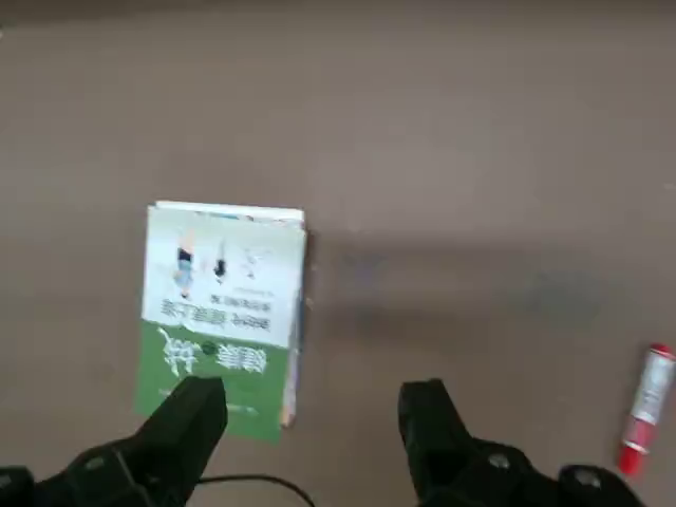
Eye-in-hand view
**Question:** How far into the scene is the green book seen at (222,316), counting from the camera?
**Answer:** approximately 43.8cm

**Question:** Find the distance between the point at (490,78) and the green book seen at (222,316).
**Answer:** approximately 37.2cm

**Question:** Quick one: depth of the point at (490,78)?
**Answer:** approximately 41.3cm

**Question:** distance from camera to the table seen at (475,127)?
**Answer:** approximately 42.0cm

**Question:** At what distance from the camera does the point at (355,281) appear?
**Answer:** approximately 45.7cm

